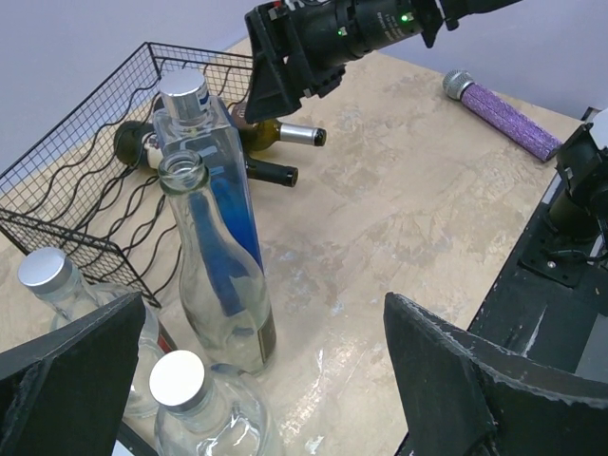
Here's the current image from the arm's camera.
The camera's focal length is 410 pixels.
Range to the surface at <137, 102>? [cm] 78.6 cm
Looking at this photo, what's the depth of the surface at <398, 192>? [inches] 25.1 in
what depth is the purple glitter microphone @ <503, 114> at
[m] 0.700 m
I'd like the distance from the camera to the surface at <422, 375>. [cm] 11.0 cm
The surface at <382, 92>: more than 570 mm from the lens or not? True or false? true
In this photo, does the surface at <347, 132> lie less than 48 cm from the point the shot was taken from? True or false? false
